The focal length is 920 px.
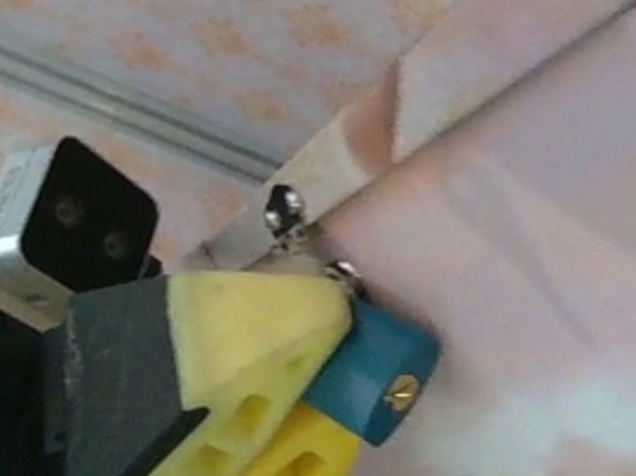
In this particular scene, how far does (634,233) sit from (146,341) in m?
0.11

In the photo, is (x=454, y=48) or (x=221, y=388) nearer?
(x=454, y=48)

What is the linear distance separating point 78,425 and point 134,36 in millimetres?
689

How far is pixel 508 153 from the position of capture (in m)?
0.14

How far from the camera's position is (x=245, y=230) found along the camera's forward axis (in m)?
0.23

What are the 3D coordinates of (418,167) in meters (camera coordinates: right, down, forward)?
(0.018, -0.012, 0.162)

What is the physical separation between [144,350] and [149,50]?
702 mm

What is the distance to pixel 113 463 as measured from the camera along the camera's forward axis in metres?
0.18

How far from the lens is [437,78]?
14.3 centimetres

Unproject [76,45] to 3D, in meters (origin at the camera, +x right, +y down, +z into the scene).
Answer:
(-0.224, -0.177, 0.879)

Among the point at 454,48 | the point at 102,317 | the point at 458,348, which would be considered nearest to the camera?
the point at 454,48

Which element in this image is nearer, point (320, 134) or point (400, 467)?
point (320, 134)

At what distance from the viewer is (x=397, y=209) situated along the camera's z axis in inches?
6.88

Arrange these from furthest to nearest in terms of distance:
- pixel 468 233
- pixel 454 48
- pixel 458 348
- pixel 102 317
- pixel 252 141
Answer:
pixel 252 141
pixel 102 317
pixel 458 348
pixel 468 233
pixel 454 48

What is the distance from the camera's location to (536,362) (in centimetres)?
16.0

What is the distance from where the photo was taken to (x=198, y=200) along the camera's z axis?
934 millimetres

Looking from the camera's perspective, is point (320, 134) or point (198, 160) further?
point (198, 160)

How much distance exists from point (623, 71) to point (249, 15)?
69.1cm

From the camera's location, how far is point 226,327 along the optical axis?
7.34 inches

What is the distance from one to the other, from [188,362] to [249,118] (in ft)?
2.45

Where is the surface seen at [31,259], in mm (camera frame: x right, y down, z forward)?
(-74, 6, 241)

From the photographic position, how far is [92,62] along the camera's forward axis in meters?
0.90

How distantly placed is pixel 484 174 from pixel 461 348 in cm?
4.5
